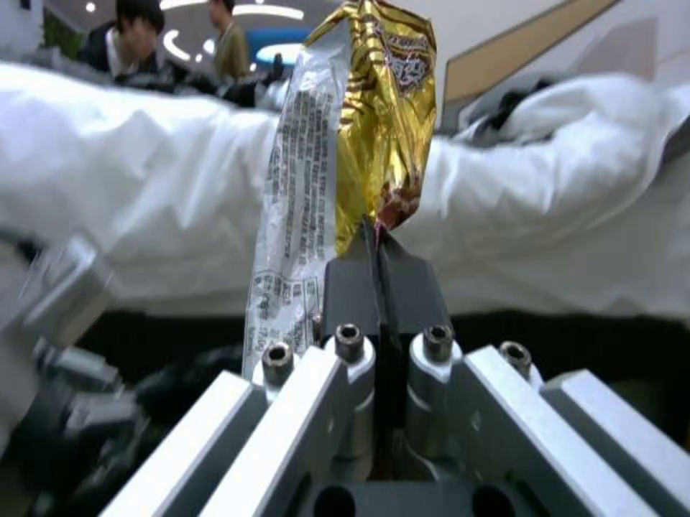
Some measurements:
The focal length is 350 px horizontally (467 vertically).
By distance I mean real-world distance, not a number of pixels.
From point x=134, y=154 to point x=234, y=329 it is 22 cm.
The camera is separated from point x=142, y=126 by 44 cm.
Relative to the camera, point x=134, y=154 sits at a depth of 43 cm.
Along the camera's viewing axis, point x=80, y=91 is 44 cm out.
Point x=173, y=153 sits 45 cm from the camera.
